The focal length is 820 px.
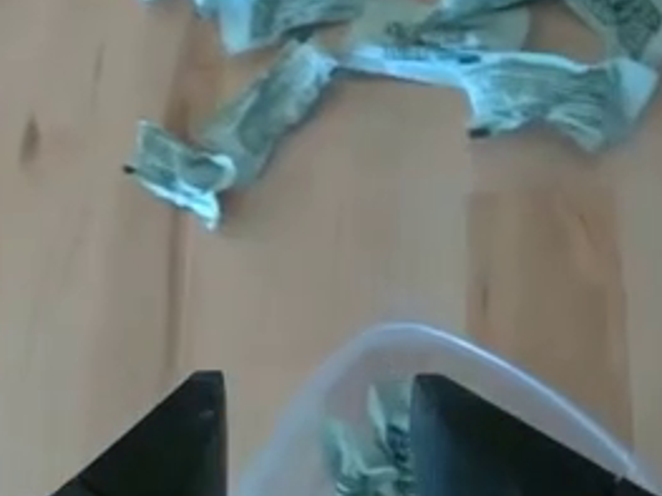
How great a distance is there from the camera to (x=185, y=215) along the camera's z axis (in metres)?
0.29

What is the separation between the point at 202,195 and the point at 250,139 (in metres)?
0.03

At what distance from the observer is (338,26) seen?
0.963 feet

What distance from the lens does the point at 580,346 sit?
23.9cm

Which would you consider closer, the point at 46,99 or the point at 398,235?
the point at 398,235

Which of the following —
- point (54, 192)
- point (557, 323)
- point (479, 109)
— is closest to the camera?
point (557, 323)

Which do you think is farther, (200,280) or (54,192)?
(54,192)

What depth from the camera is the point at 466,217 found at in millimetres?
259

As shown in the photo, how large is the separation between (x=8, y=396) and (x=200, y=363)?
7.6 cm

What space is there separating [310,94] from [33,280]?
12.4 cm

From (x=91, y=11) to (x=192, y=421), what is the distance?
282 mm

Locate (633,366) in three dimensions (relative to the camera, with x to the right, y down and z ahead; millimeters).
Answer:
(83, 33, 233)

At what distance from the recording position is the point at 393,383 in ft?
0.82

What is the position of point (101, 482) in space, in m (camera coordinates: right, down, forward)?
(-0.021, 0.021, 0.072)

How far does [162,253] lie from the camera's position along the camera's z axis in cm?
28.5

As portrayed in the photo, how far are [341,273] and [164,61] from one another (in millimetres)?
114

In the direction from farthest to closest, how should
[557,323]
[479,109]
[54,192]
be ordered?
[54,192], [479,109], [557,323]

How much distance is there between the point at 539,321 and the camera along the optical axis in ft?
0.80

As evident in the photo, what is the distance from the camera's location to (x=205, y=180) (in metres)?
0.28

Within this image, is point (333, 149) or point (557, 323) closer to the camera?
point (557, 323)

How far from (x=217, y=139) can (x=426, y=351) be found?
106 mm

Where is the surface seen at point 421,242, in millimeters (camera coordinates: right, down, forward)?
(28, -1, 261)

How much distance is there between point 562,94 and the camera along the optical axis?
0.25 meters
